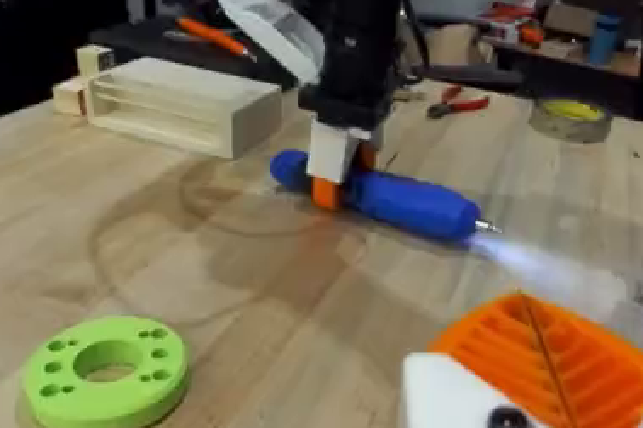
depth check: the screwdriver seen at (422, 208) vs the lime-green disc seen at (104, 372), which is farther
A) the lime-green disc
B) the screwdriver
B
